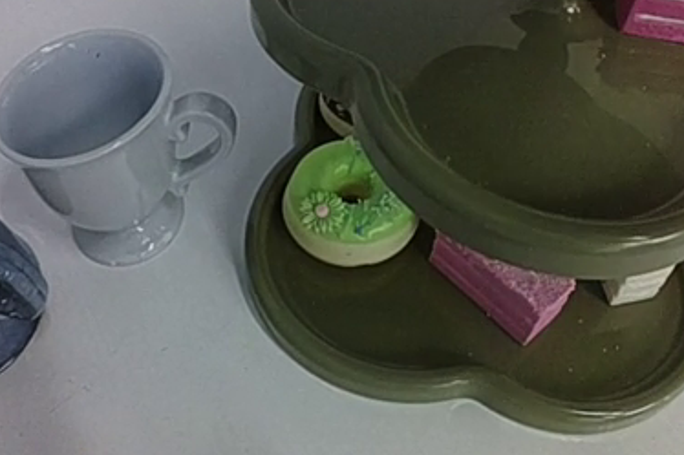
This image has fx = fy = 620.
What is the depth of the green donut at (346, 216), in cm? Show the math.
Real size ≈ 6.6 cm
Edges: (301, 160), (381, 261)
Size in pixels = sqrt((381 - 301)^2 + (261 - 160)^2) = 129 px
Distance from the camera = focal length * real size / size in pixels = 620 * 6.6 / 129 = 31.7 cm
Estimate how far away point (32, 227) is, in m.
0.32
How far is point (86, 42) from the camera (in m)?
0.27
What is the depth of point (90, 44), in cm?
27.1
